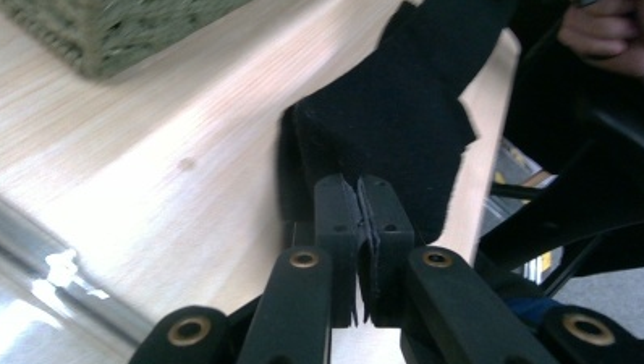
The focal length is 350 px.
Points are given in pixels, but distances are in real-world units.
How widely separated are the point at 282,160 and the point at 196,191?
45 millimetres

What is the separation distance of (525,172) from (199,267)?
1761 mm

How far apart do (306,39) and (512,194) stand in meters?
1.308

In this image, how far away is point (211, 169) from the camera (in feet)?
0.499

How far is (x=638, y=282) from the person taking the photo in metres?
1.615

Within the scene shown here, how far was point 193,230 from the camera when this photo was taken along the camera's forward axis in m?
0.137

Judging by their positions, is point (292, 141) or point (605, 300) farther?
point (605, 300)

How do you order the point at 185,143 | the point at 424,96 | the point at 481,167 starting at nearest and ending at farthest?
the point at 185,143, the point at 424,96, the point at 481,167

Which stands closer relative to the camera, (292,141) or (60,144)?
(60,144)

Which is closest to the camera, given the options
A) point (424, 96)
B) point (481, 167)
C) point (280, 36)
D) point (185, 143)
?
point (185, 143)

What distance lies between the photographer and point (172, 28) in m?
0.160

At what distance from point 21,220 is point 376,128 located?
159 millimetres

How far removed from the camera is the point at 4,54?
131mm

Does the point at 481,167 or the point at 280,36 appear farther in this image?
the point at 481,167

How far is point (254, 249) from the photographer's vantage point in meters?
0.146

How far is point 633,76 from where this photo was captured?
305 millimetres

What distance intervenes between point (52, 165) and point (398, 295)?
0.410ft

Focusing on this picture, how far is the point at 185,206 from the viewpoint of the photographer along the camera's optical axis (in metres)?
0.140

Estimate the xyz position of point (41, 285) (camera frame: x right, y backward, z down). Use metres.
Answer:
(-0.086, -0.106, 0.032)

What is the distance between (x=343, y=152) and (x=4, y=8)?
151 millimetres

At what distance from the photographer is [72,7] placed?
0.116m

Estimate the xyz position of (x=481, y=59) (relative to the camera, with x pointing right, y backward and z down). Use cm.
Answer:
(11.6, -25.5, -8.9)

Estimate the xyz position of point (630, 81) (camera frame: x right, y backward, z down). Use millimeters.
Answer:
(274, -313, -89)
